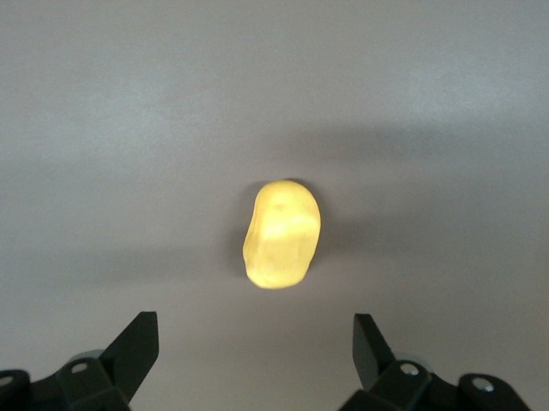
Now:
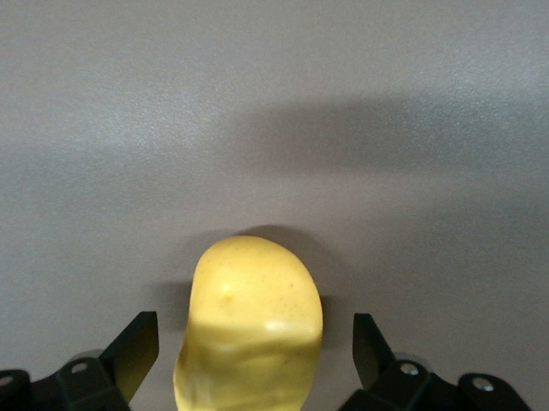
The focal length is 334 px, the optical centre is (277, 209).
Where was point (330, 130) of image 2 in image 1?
[331, 132]
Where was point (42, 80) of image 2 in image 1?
[185, 101]
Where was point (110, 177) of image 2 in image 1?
[216, 153]
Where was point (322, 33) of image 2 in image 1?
[329, 86]
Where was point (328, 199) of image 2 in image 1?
[329, 167]
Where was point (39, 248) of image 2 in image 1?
[172, 191]
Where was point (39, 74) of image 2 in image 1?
[184, 98]
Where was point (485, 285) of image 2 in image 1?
[406, 213]
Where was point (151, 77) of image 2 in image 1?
[243, 102]
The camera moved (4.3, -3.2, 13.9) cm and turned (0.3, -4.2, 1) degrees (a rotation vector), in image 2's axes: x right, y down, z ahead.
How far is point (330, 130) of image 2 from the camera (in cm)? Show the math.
In image 1: (331, 132)
Lens distortion: small
With the camera's turn undone = (331, 132) rotated by (-0.3, 4.2, -1) degrees = (355, 132)
Parallax in x = 355 - 330 = 25 px
Pixels from centre = 355 - 277 = 78 px
Depth = (focal length · move right - pixels from centre · move ahead) / parallax = (334 · 4.3 - 78 · 13.9) / 25 = (1436.2 - 1084.2) / 25 = 352 / 25 = 14.1 cm
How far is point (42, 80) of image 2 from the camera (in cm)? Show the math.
In image 1: (185, 101)
Lens distortion: small
With the camera's turn undone = (185, 101) rotated by (-0.3, 4.2, -1) degrees = (209, 106)
Parallax in x = 209 - 42 = 167 px
Pixels from centre = 209 - 277 = -68 px
Depth = (focal length · move right - pixels from centre · move ahead) / parallax = (334 · 4.3 - (-68) · 13.9) / 167 = (1436.2 - (-945.2)) / 167 = 2381.4 / 167 = 14.3 cm
